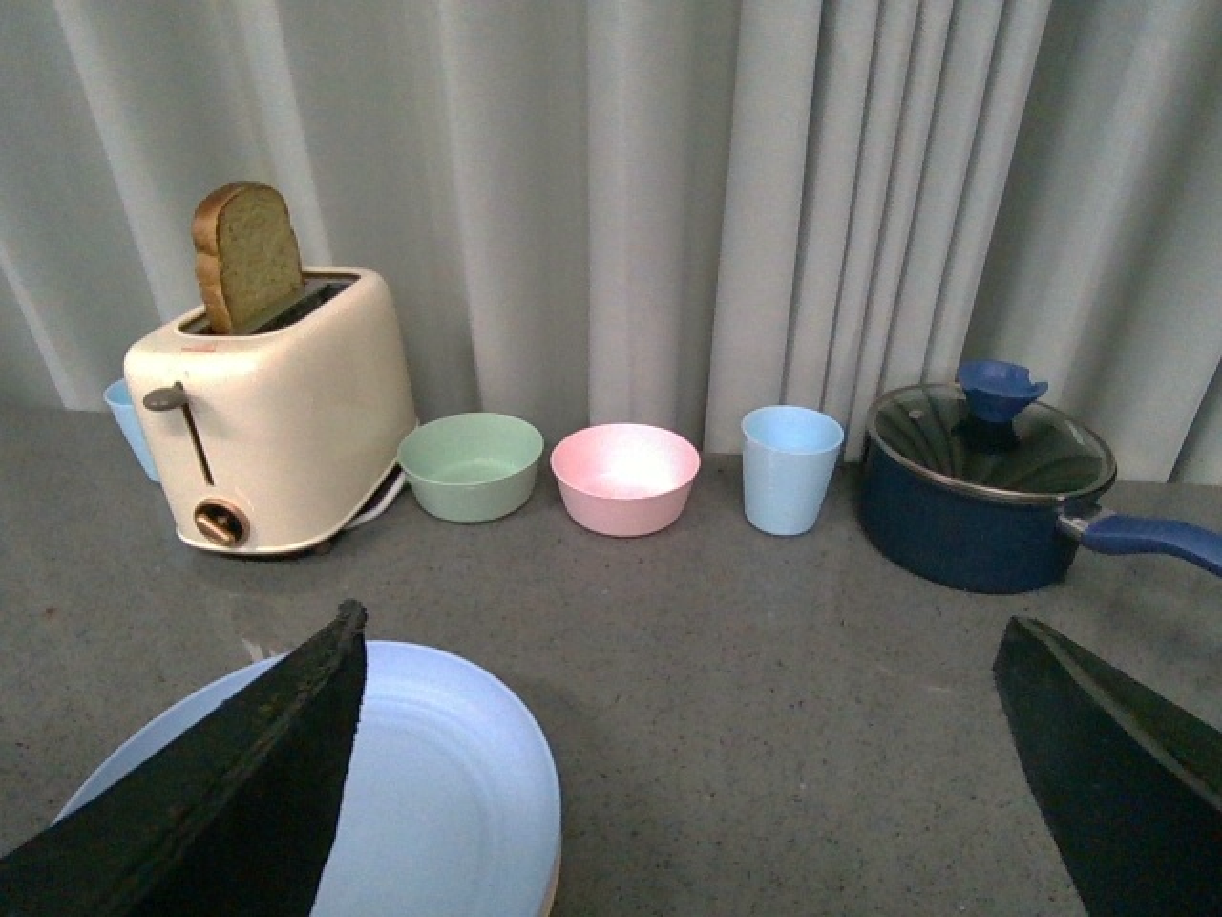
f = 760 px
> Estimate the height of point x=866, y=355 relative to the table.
Point x=866, y=355 is 10.6 centimetres above the table.
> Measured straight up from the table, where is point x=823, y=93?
Measured up from the table, point x=823, y=93 is at 29.7 centimetres.
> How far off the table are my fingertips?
The fingertips are 26.8 centimetres off the table.
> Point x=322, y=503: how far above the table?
Relative to the table, the height of point x=322, y=503 is 4.4 centimetres.
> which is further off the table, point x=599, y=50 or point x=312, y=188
Of point x=599, y=50 and point x=312, y=188, point x=599, y=50 is higher.
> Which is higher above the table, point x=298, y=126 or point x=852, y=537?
The one that's higher is point x=298, y=126.
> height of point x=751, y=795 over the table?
Relative to the table, the height of point x=751, y=795 is 0.0 centimetres.
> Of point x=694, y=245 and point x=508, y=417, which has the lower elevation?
The one that's lower is point x=508, y=417.
